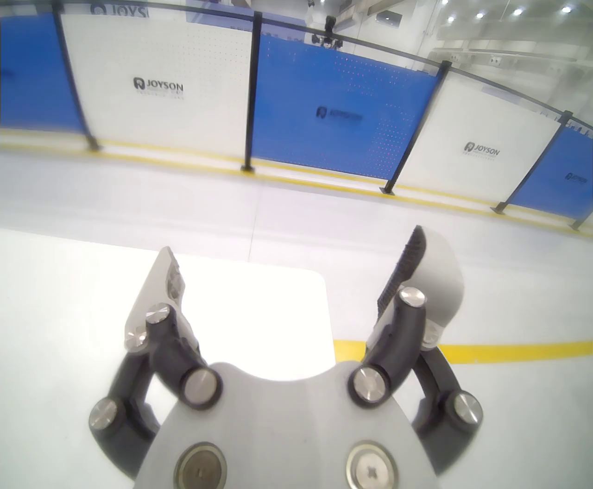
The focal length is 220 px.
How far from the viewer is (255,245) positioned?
138.5cm

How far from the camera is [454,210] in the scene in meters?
2.165

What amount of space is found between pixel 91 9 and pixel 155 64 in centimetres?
52.5

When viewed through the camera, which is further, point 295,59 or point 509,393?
point 295,59

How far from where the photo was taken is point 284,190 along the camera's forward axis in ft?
6.186

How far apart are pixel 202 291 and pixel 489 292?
179.6 cm

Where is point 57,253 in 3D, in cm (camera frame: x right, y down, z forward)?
(-47.8, 4.0, 40.9)

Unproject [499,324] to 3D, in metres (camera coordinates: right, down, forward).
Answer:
(1.196, 0.539, 1.252)

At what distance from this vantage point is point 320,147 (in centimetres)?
201.0

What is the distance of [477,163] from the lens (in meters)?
2.163

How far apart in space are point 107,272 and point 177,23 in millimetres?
1863

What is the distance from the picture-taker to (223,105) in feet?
5.765

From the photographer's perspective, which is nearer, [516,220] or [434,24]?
[434,24]

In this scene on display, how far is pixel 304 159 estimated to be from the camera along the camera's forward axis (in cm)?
207.8

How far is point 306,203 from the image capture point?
1802 mm

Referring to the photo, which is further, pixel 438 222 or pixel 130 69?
pixel 438 222

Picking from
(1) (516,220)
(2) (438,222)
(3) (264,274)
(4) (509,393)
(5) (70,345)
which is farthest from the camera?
(1) (516,220)

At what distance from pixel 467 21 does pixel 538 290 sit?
84.22 inches

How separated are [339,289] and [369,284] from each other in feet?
0.657

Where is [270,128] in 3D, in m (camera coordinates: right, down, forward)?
(-0.228, -0.901, 1.888)

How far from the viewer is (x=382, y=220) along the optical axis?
5.978ft

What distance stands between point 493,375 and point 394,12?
7.950 ft

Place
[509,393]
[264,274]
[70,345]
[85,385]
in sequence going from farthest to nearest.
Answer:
[509,393] > [264,274] > [70,345] > [85,385]
